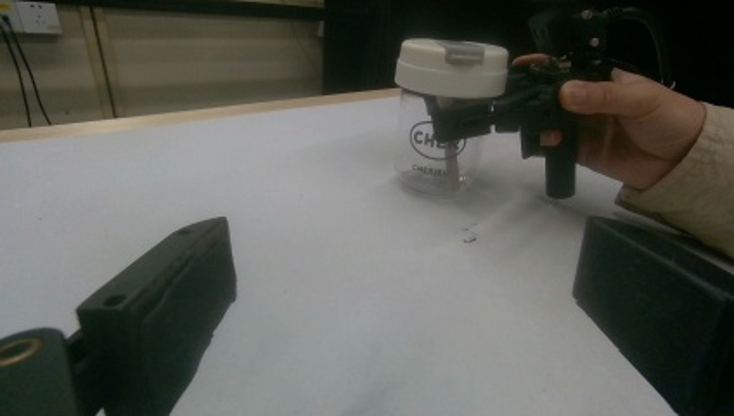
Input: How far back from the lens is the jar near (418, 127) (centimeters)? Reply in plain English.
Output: In camera coordinates, the jar near (418, 127) has a depth of 28.2 cm.
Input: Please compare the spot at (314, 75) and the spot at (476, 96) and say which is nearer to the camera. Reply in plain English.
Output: Between the spot at (314, 75) and the spot at (476, 96), the one that comes first in depth is the spot at (476, 96).
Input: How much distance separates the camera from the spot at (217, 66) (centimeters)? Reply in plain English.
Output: Measured from the camera, the spot at (217, 66) is 158.6 cm away.
